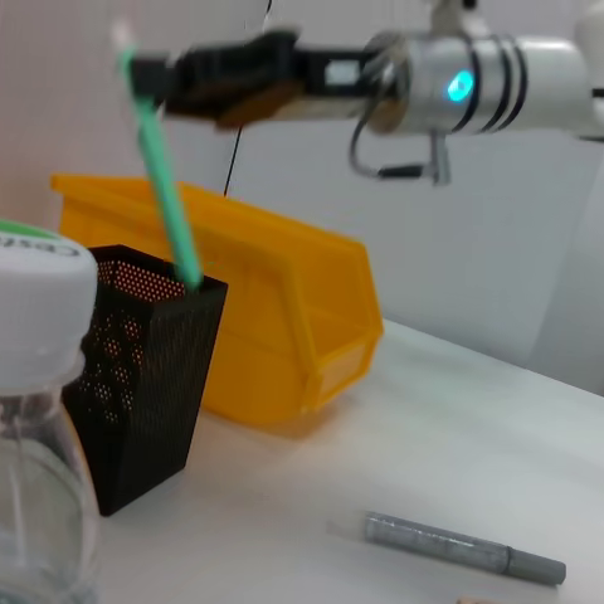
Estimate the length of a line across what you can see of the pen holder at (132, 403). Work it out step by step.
Real size: about 13.3 cm
Edge pixels: (109, 515), (161, 261)
Apparent size = sqrt((161 - 109)^2 + (515 - 261)^2) = 259 px
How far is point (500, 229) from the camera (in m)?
0.83
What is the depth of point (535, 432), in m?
0.63
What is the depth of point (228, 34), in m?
0.80
